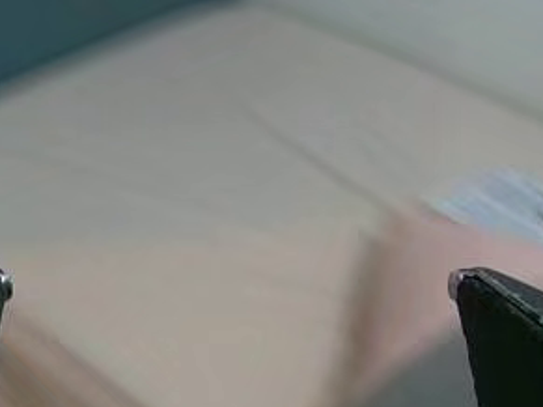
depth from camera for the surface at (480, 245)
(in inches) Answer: 28.4 in
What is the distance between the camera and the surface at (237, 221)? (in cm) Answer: 83.6 cm
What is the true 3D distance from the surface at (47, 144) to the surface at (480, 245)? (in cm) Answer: 48.9 cm
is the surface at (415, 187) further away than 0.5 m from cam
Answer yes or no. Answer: Yes
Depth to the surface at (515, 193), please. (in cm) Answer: 95.6 cm
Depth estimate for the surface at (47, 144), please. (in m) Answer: 0.880 m
